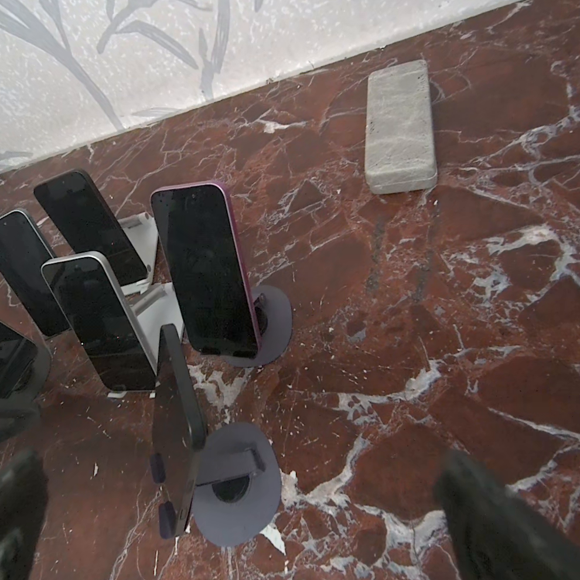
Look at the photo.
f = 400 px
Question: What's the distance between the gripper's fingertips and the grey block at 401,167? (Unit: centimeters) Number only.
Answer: 35.9

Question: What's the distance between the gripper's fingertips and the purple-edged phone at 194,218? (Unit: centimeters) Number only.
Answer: 22.9

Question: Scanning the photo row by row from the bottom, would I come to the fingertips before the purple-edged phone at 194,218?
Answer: yes

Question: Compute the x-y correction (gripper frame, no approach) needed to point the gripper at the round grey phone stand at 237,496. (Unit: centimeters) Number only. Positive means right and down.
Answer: (-0.2, 22.9)

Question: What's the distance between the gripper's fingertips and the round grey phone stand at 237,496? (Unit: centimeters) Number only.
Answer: 26.8

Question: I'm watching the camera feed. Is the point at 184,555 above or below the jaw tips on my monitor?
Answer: below

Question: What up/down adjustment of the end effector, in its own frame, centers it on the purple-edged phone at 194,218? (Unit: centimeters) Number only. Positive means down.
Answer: 3.5

